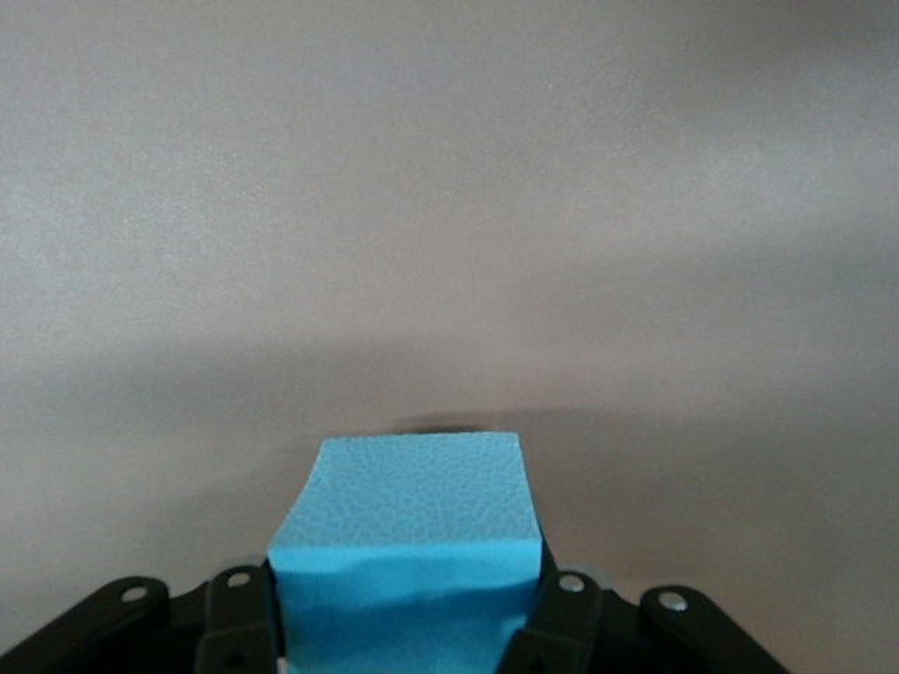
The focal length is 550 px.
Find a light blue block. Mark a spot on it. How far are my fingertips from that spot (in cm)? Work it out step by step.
Where the fingertips would meet: at (419, 548), depth: about 16.4 cm
Light blue block: at (403, 555), depth: about 11.0 cm
Ahead = object depth - fingertip depth = 11.0 - 16.4 = -5.4 cm
Right of the fingertips: about 0.0 cm
Down from the fingertips: about -1.9 cm
Distance = sqrt(ahead^2 + right^2 + down^2) = sqrt((-5.4)^2 + 0.0^2 + (-1.9)^2) = 5.7 cm
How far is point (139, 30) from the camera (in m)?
0.176
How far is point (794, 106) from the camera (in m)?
0.177
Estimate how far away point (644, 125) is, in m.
0.179
